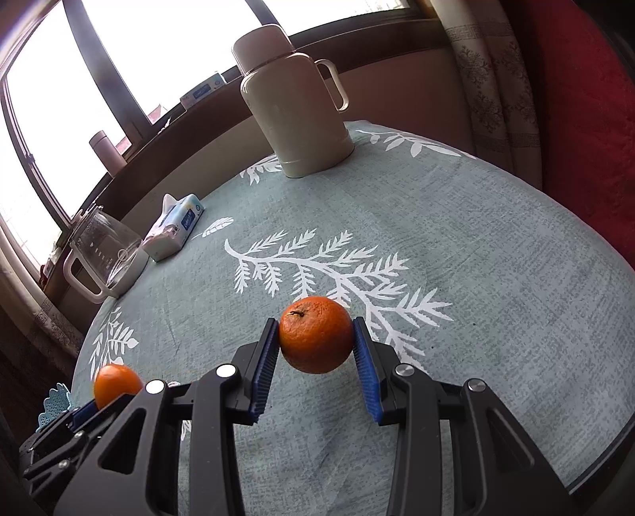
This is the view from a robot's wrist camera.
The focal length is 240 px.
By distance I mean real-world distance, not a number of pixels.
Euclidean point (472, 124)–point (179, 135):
956 mm
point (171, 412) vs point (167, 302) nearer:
point (171, 412)
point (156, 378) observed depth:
196 mm
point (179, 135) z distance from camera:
512 mm
